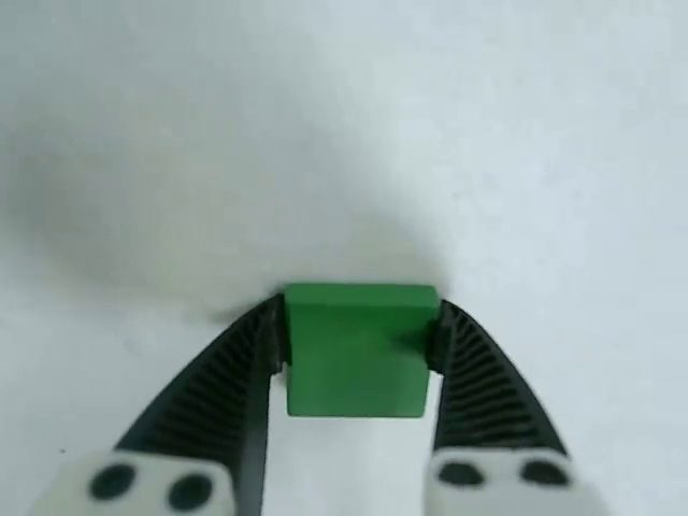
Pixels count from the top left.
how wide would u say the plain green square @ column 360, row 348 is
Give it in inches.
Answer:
1.5
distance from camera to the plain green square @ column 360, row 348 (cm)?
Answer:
13.1
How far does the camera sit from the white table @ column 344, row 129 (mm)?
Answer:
112
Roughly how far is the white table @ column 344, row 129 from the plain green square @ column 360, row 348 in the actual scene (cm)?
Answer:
5.7
